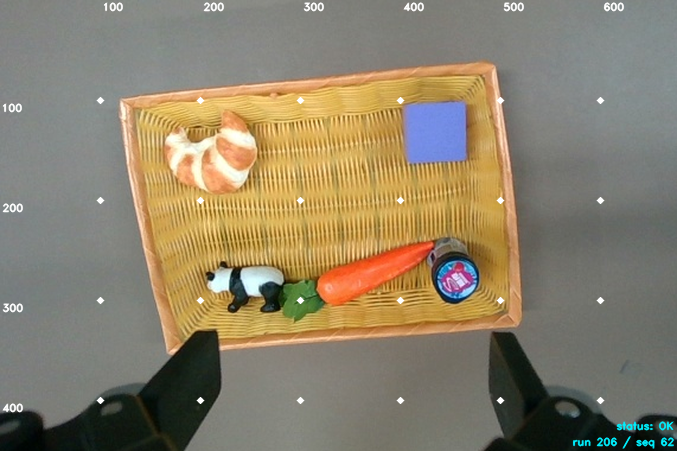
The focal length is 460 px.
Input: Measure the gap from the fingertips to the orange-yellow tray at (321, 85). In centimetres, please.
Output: 35.1 cm
